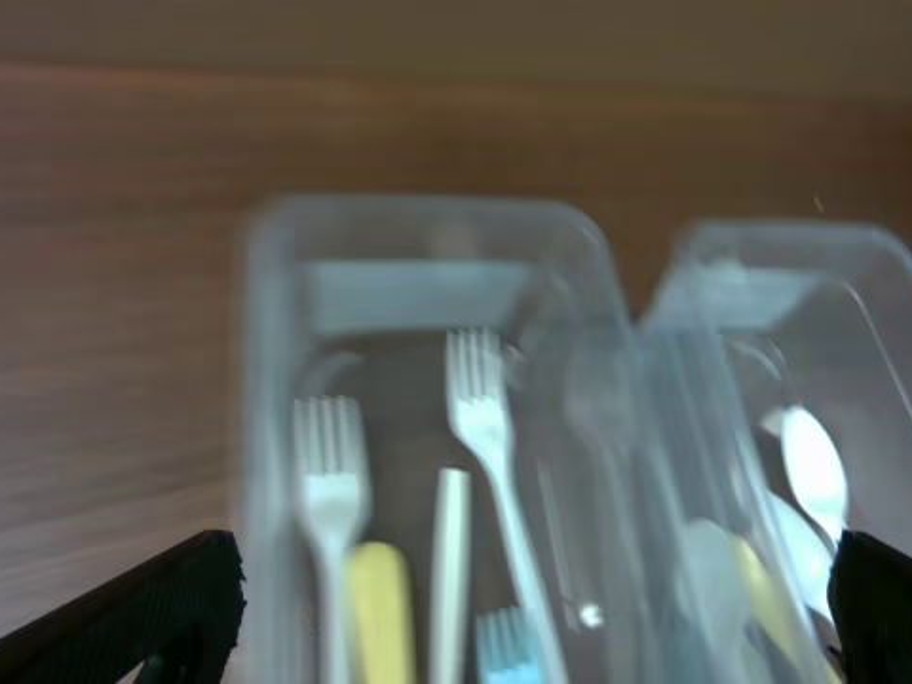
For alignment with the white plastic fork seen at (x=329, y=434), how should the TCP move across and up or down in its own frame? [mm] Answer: Shift 92mm left and 84mm down.
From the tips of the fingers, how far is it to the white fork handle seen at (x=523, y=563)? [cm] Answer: 19.1cm away.
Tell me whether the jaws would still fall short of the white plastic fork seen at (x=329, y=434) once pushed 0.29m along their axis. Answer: no
